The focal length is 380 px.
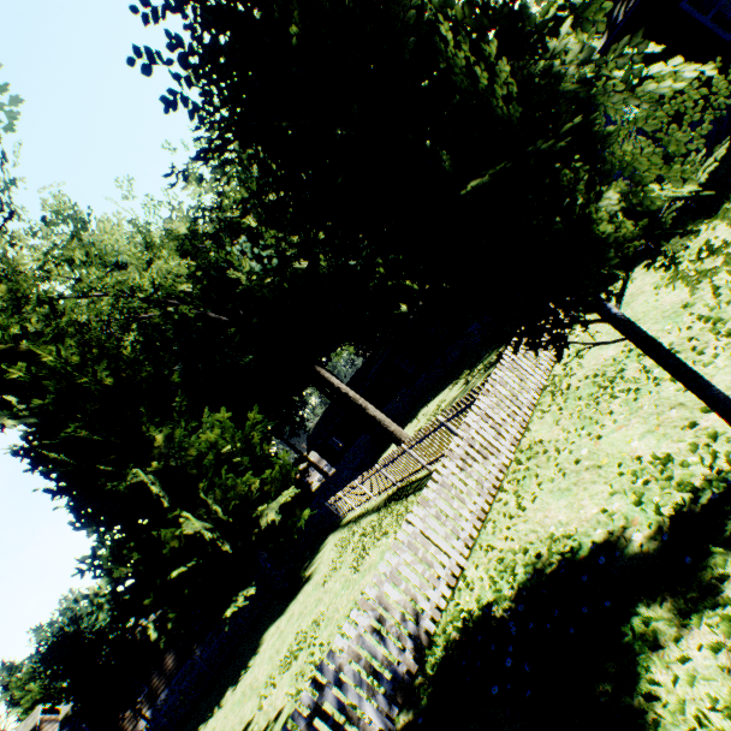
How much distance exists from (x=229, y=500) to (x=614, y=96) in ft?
57.0

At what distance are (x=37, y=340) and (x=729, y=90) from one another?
2286 cm

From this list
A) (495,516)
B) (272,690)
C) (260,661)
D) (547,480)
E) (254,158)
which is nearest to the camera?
(254,158)

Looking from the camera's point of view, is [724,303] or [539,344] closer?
[539,344]

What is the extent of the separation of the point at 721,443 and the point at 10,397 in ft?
74.3

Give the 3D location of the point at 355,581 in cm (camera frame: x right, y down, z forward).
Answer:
(-30, 641, 1126)

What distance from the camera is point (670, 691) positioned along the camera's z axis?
113 inches

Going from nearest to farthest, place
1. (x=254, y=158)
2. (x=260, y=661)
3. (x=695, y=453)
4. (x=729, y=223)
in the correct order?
(x=254, y=158) → (x=729, y=223) → (x=695, y=453) → (x=260, y=661)

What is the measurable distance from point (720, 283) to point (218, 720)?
61.2 ft

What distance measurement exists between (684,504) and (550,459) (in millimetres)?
2933

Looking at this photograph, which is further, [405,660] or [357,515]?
[357,515]

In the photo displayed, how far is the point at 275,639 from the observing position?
14.4 meters

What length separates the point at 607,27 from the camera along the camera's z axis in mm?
10795

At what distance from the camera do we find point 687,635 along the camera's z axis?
3039 mm

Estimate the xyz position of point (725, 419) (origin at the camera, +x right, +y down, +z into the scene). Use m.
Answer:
(3.27, 0.49, 3.50)

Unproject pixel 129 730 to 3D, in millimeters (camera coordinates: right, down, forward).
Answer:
(-14955, 23175, 23873)

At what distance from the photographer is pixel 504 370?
30.4ft

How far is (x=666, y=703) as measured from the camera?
2.82m

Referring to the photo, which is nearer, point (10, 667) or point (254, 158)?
point (254, 158)

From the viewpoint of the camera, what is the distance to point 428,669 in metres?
5.39

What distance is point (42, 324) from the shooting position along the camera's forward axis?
18.0 meters

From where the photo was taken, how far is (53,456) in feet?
52.5

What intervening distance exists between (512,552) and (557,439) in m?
2.36
